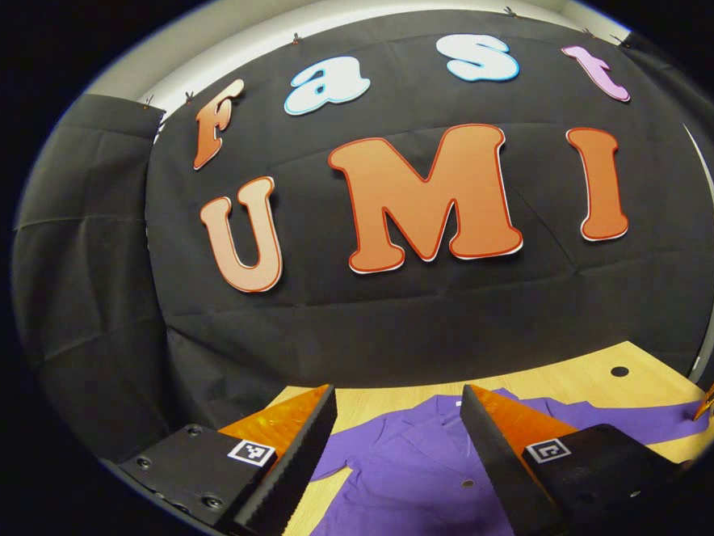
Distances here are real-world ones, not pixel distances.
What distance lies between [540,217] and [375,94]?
19.87 inches

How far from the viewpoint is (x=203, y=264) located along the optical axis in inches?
29.93

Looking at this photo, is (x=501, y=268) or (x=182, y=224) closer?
(x=501, y=268)

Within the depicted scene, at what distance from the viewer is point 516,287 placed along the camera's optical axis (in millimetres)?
512

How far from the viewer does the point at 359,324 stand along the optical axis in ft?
2.131

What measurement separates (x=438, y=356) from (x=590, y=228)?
1.711 ft

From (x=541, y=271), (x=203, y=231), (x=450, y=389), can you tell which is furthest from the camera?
(x=203, y=231)

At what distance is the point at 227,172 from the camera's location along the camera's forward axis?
0.658 metres

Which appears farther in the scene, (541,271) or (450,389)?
(450,389)

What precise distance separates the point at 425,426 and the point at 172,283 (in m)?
0.989

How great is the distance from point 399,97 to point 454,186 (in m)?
0.291

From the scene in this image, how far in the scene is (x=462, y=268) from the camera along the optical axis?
53.4cm

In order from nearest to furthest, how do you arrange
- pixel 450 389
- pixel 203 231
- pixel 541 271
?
pixel 541 271, pixel 450 389, pixel 203 231

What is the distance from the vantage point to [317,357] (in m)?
0.721

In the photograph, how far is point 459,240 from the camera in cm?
50.8

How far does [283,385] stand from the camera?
798mm

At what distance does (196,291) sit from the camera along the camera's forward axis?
2.590 feet

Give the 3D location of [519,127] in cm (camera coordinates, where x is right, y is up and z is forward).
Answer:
(32.6, 34.6, 38.7)

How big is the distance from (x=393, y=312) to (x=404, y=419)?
30.5cm

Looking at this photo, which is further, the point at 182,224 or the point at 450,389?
the point at 182,224

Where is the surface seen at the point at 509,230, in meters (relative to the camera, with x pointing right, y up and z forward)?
(0.313, 0.092, 0.465)

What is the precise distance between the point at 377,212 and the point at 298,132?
0.328 metres

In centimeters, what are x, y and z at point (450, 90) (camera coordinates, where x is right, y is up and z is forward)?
(18.7, 45.9, 42.1)
